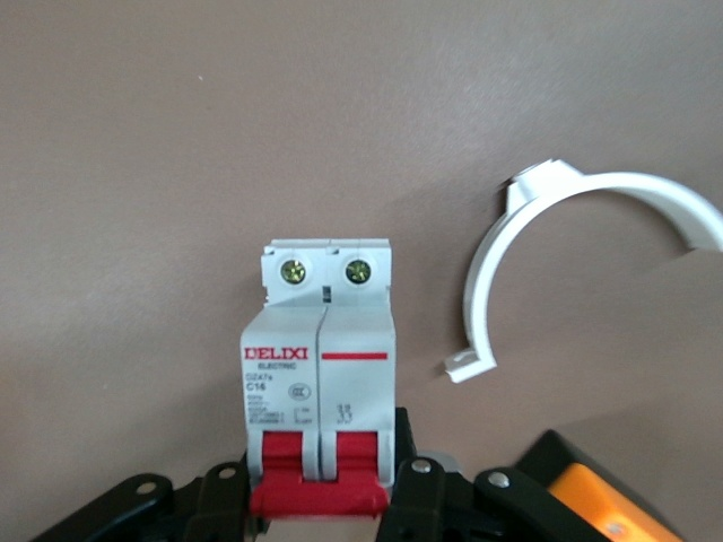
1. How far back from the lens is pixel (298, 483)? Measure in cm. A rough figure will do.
Approximately 10 centimeters.
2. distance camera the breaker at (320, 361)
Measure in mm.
Approximately 103 millimeters.
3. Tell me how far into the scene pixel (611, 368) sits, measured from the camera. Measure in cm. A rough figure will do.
Approximately 22 centimeters.
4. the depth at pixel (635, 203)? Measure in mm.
Approximately 206 millimeters.
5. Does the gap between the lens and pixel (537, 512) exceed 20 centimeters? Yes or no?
No.
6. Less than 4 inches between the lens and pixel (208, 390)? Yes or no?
No.
